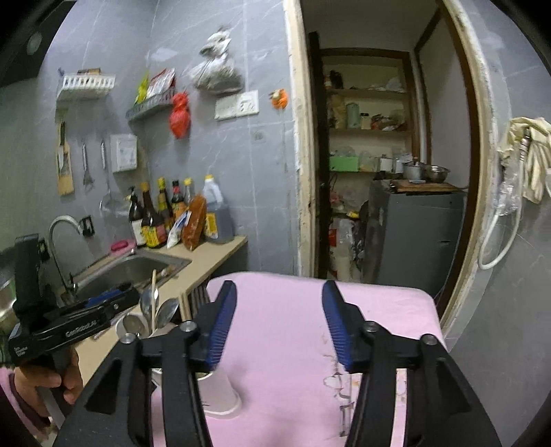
### Range to pixel (386, 188)? Use m. Answer in JSON.
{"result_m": 1.078}

### Depth estimate for pixel (371, 156), please. Use m. Answer in JSON.
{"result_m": 1.748}

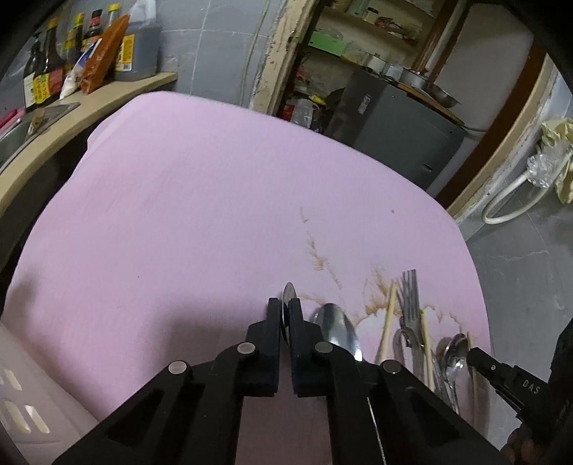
### Range to pixel (446, 178)? Use m. Answer in JSON.
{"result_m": 0.813}

### Depth estimate for pixel (198, 339), please. Use m. Answer in JSON.
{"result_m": 0.108}

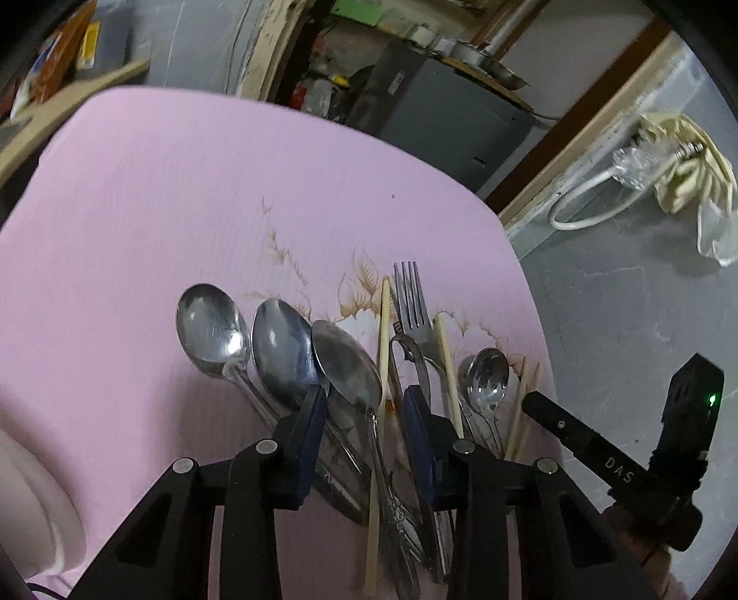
### Range to pixel (488, 357)? Use m. Answer in JSON.
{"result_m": 0.176}

### Depth estimate for pixel (453, 405), please. Use m. Answer in JSON.
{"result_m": 0.163}

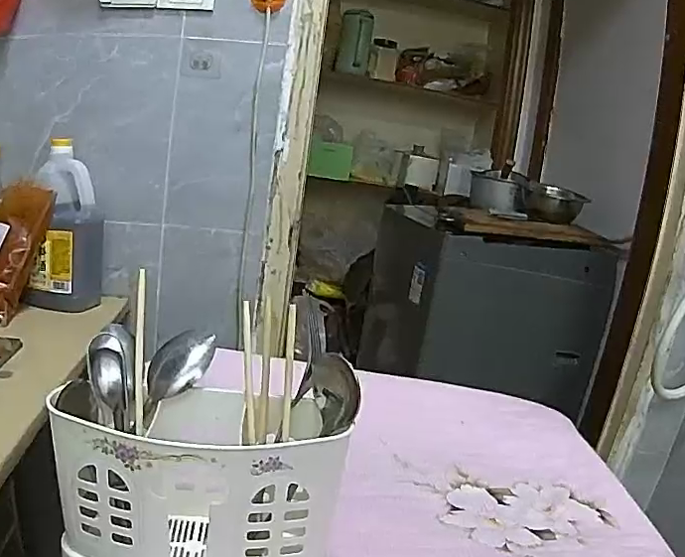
### Range to pixel (369, 456)? Use m. Answer in JSON.
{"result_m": 0.581}

### Depth estimate for pixel (236, 529), please. Use m. Answer in JSON.
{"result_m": 0.339}

